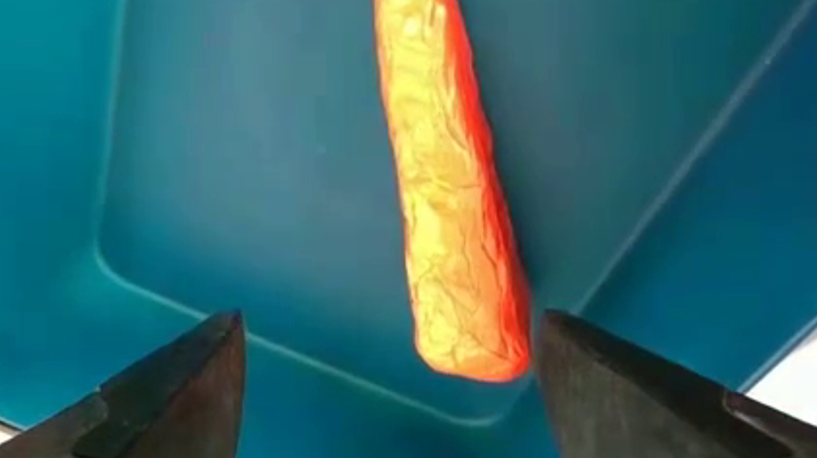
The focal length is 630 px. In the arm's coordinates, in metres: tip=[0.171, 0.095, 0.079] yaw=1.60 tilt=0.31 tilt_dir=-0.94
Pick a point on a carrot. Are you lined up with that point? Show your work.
Carrot: at (443, 169)
Where the gripper would land: (434, 187)
Gap right in the image ≈ 0.002 m
Gap up in the image ≈ 0.004 m
Image right, in the arm's axes = (cos(yaw), sin(yaw)) = (cos(1.60), sin(1.60)) = (-0.029, 1.000)
Image up, in the arm's axes = (-sin(yaw), cos(yaw)) = (-1.000, -0.029)
Move = gap right * image right + gap up * image up = 0.002 * (-0.029, 1.000) + 0.004 * (-1.000, -0.029) = (-0.004, 0.002) m
New position = tip + move = (0.171, 0.095) + (-0.004, 0.002) = (0.167, 0.097) m
Length of the move = sqrt((-0.004)^2 + 0.002^2) = 0.004 m
Lined up (within 0.02 m)? 0.004 < 0.02, so yes
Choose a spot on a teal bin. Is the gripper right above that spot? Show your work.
Teal bin: at (193, 111)
Where the gripper would land: (434, 187)
Gap right in the image ≈ -0.081 m
Gap up in the image ≈ 0.004 m
Image right, in the arm's axes = (cos(yaw), sin(yaw)) = (cos(1.60), sin(1.60)) = (-0.029, 1.000)
Image up, in the arm's axes = (-sin(yaw), cos(yaw)) = (-1.000, -0.029)
Move = gap right * image right + gap up * image up = -0.081 * (-0.029, 1.000) + 0.004 * (-1.000, -0.029) = (-0.002, -0.081) m
New position = tip + move = (0.171, 0.095) + (-0.002, -0.081) = (0.169, 0.014) m
Length of the move = sqrt((-0.002)^2 + (-0.081)^2) = 0.081 m
Lined up (within 0.02 m)? 0.081 >= 0.02, so no
